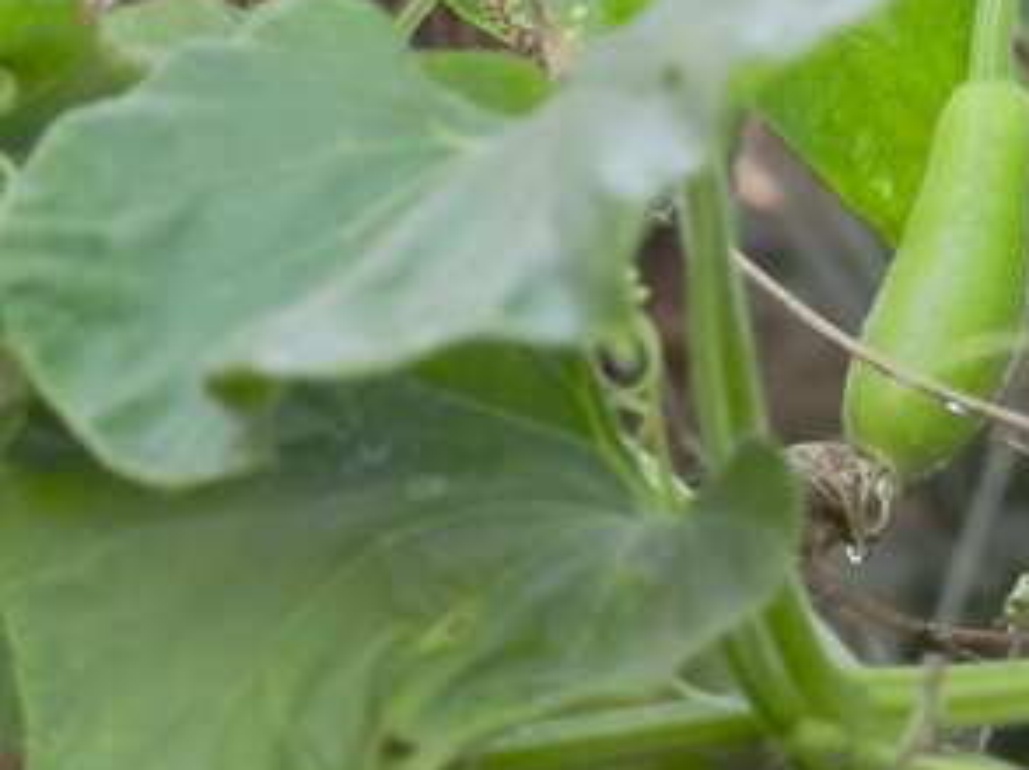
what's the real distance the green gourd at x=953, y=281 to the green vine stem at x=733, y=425 5.2 in
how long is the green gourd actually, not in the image 3.5 in
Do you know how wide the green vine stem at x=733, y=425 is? 0.5 in
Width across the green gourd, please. 1.2 in
